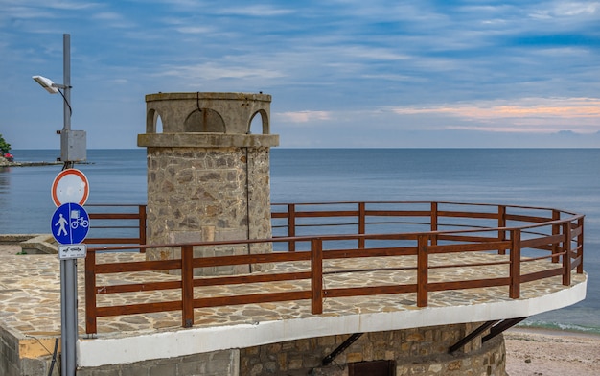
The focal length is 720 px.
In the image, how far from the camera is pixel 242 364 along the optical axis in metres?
9.49

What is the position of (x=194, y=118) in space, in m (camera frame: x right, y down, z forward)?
(-1.83, -1.20, 12.49)

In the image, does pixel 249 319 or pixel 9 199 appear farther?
pixel 9 199

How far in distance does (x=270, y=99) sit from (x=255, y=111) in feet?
1.88

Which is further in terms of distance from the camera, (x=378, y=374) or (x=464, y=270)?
(x=464, y=270)

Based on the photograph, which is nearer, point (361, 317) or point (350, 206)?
point (361, 317)

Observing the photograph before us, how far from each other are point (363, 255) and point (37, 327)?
13.4ft

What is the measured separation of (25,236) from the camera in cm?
1903

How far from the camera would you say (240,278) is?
28.8 feet

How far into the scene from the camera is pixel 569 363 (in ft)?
79.4

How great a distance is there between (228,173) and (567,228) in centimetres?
540

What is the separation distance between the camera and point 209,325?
861 centimetres

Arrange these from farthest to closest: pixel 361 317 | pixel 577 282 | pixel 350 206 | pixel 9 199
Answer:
1. pixel 9 199
2. pixel 350 206
3. pixel 577 282
4. pixel 361 317

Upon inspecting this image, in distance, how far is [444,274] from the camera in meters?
12.4

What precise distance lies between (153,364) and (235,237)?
3.92 metres

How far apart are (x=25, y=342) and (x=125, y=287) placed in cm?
121

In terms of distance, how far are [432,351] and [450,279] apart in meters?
1.56

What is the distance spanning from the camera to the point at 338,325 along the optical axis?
9047 millimetres

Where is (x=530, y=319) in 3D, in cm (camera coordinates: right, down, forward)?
(1052, 601, 3291)

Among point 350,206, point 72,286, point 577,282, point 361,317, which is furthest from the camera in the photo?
point 350,206

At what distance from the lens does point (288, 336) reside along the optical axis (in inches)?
348

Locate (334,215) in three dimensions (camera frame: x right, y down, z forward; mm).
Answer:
(696, 559, 14766)

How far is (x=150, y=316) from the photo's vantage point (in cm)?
919
